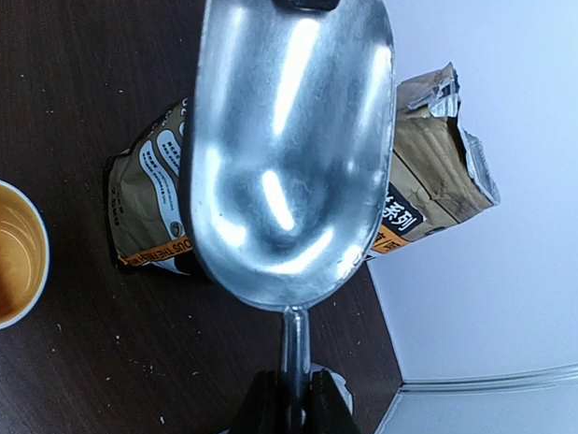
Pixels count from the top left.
* **point <133, 183> z-depth:** 0.243m
* **point <517, 119> to point <293, 249> dist:** 0.585m
* **point <57, 258> distance to camera:** 0.244m
* **measured distance point <415, 163> to point <112, 128>:** 0.325m
* **camera-nearest of point <112, 128> and point <415, 163>:** Point <415, 163>
* **farther target (point <243, 387>, point <293, 249>):** Point <243, 387>
